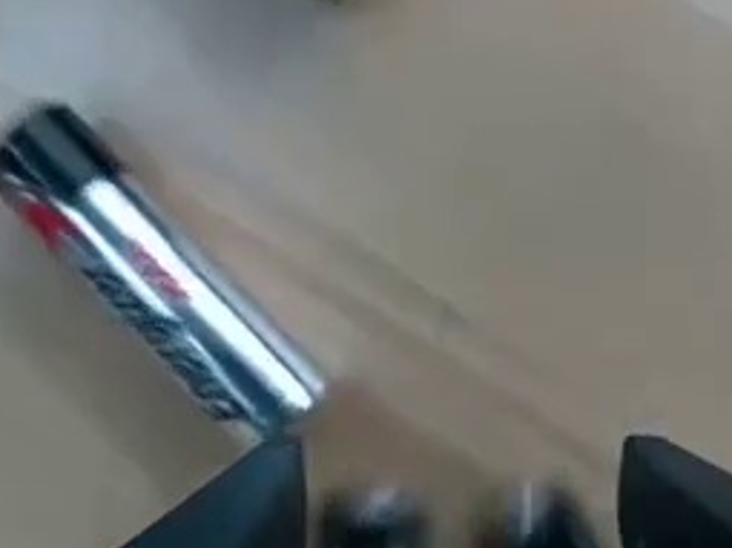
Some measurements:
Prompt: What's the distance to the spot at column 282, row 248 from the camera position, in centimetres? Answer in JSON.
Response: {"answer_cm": 12.2}

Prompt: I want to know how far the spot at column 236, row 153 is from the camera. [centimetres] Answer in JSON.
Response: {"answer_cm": 12.2}

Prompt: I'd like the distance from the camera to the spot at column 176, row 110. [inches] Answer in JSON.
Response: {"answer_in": 4.9}

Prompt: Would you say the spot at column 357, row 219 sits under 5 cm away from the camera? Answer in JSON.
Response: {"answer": false}

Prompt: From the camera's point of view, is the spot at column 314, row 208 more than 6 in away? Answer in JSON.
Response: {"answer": false}

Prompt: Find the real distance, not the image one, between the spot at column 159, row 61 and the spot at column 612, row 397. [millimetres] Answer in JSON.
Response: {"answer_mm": 73}

